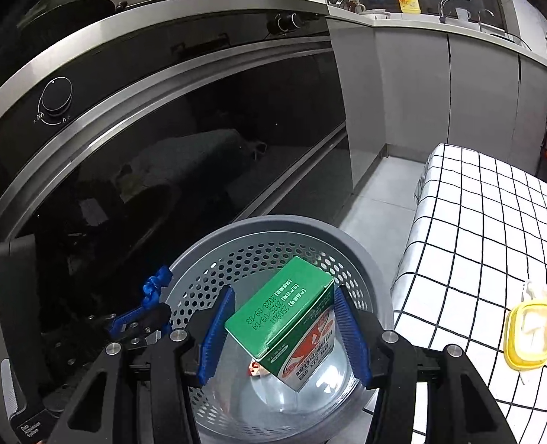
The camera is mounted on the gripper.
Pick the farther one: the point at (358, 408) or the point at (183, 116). The point at (183, 116) is the farther one.
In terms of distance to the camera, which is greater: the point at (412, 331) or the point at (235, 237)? The more distant is the point at (235, 237).
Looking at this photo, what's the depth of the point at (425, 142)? About 0.937 m.
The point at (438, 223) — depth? The point at (438, 223) sits about 0.232 m away.
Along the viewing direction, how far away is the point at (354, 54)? Approximately 0.621 m.
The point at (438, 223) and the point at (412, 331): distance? Best guess: 0.149 m.
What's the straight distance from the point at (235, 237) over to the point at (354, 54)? Straight line: 0.783 m.
